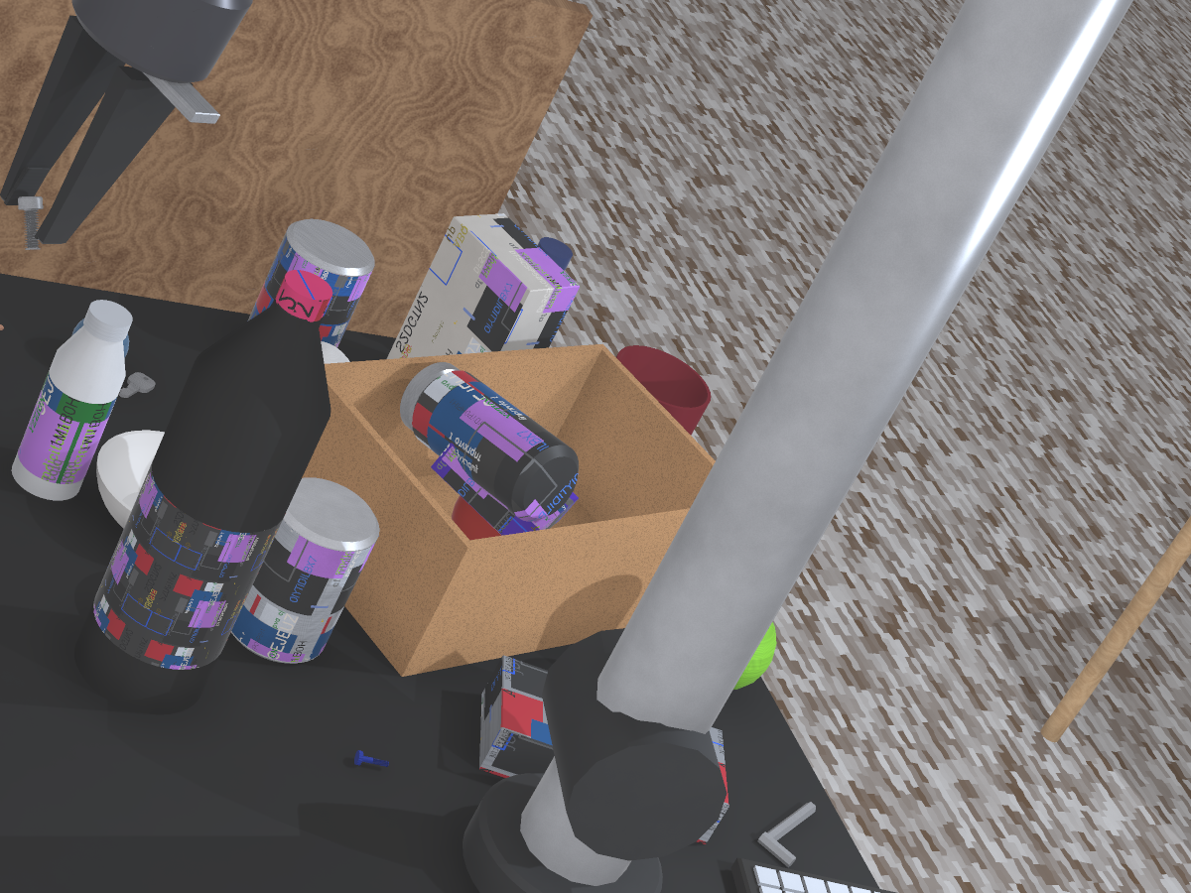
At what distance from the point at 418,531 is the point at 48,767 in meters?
0.32

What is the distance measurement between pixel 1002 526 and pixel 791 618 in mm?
617

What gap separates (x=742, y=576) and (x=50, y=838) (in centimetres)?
43.5

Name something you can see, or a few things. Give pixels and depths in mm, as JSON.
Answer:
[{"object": "hex key", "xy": [782, 830], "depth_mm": 1746}, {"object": "bolt", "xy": [366, 759], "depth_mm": 1617}]

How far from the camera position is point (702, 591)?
1.45m

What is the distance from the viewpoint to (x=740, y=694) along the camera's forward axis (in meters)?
1.88

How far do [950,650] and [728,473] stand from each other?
209.5 cm

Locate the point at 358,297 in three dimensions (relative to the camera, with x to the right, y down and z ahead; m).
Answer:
(-0.187, -0.118, 1.943)

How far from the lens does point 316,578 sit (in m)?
1.63

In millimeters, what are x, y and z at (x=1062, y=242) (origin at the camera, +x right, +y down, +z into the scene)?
(935, -408, 4919)

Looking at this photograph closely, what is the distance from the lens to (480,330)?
1.94 metres

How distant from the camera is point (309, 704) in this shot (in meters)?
1.65

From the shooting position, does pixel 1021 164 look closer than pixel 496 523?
Yes

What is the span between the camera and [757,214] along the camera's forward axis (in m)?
4.38

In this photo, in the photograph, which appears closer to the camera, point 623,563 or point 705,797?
point 705,797

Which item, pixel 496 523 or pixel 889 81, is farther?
pixel 889 81

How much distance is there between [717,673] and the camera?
1475 millimetres

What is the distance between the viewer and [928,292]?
133.3cm
